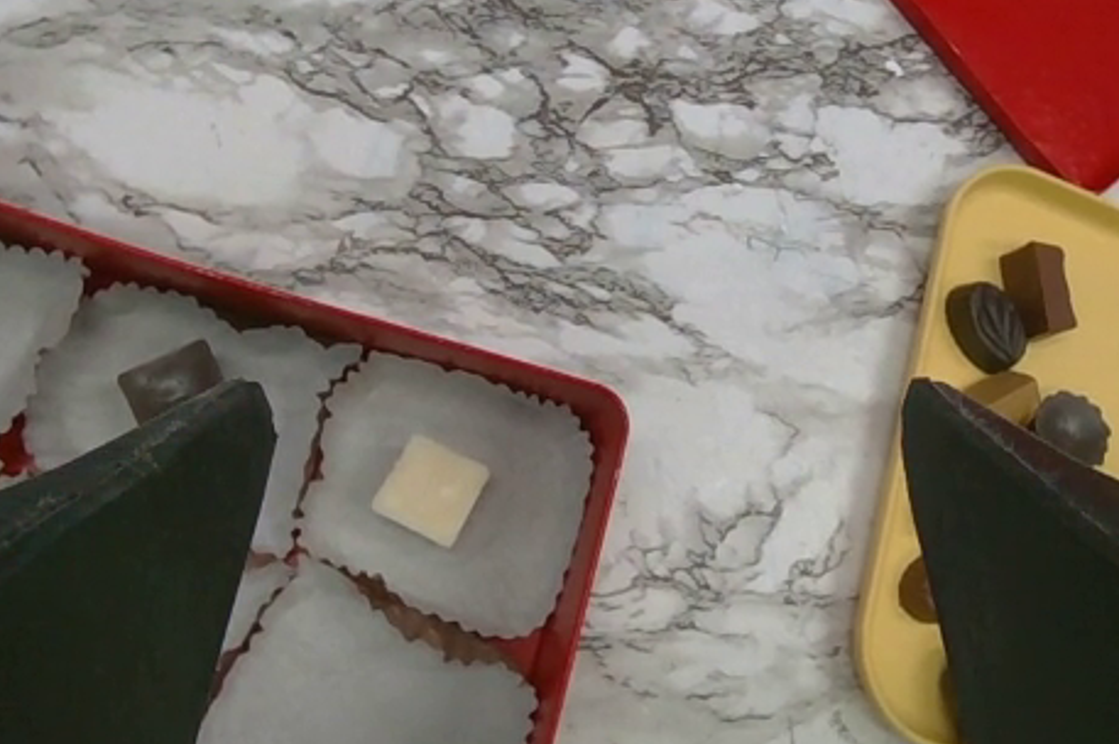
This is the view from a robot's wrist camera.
Q: Which sideways nudge to the dark brown oval chocolate at (980, 316) is the risky one with the white square at (432, 488) nearby, left or right from the camera's view?
A: left
Q: Scanning the photo from right to left, which object comes up first: the white square at (432, 488) or the dark brown oval chocolate at (980, 316)?
A: the dark brown oval chocolate
Q: Starting a slow downward pan at the top of the picture, which would a viewer see before the other: the dark brown oval chocolate at (980, 316) or the white square at (432, 488)?
A: the dark brown oval chocolate
